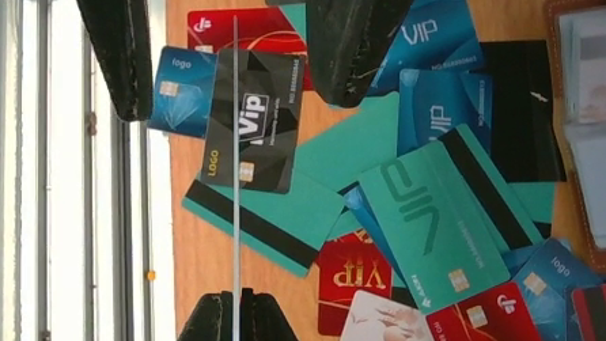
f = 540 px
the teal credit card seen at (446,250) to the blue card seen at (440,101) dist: 8.6 centimeters
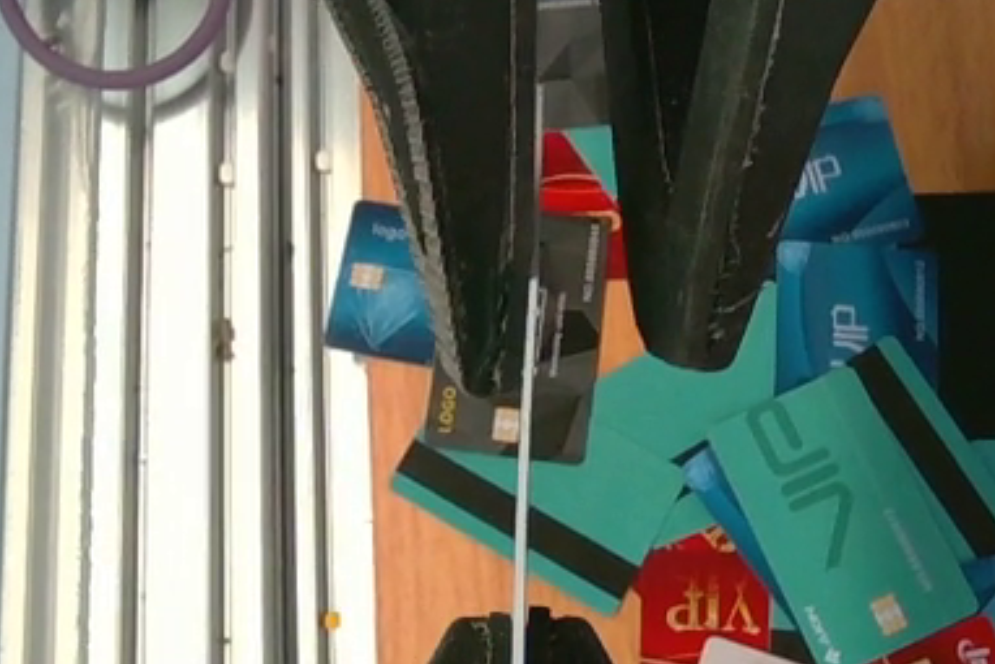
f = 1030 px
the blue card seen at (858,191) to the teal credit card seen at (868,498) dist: 10.4 centimeters
